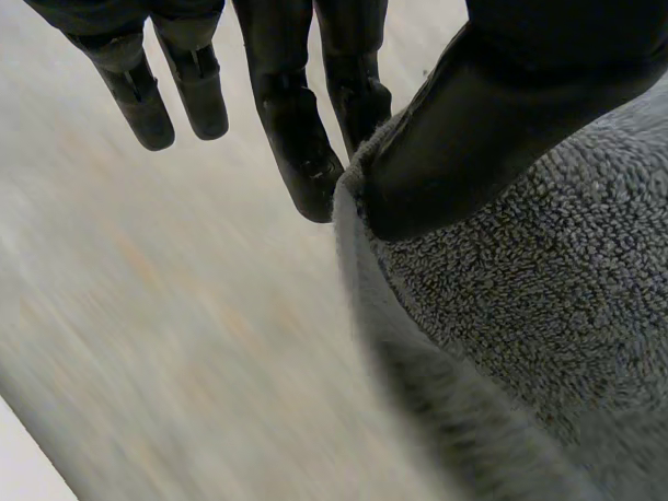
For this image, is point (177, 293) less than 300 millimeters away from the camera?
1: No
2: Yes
1
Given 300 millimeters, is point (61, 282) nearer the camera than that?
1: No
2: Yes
1
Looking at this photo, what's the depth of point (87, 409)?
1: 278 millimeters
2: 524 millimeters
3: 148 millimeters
2
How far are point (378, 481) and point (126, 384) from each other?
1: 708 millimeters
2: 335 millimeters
2
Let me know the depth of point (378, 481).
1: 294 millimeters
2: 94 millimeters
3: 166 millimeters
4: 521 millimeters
4
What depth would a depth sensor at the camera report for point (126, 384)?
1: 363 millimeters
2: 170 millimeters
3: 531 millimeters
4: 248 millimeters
3
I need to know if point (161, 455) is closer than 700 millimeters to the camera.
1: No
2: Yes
2
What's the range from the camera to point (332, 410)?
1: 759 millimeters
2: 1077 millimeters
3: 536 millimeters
3
